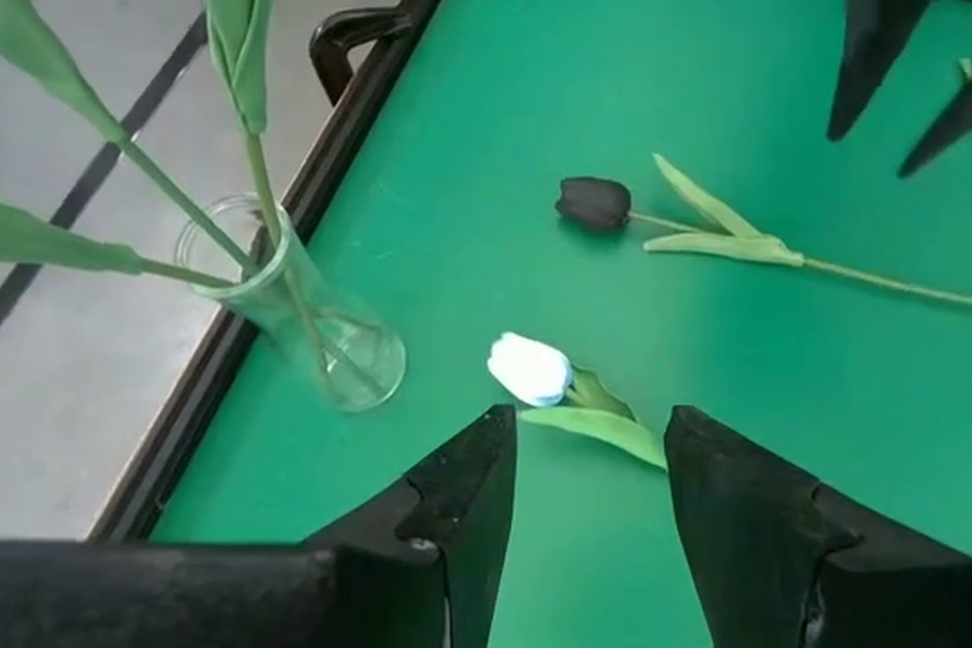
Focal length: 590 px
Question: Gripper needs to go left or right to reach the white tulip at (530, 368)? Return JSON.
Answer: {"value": "left"}

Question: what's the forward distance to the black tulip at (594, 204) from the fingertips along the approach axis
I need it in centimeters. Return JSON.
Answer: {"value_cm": 28.3}

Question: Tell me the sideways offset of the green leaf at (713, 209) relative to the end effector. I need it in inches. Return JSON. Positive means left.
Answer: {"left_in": -3.9}

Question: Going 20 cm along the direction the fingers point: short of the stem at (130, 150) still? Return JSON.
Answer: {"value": false}

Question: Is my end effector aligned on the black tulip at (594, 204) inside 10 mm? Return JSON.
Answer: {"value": false}

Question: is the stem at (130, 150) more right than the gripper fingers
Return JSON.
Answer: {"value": false}

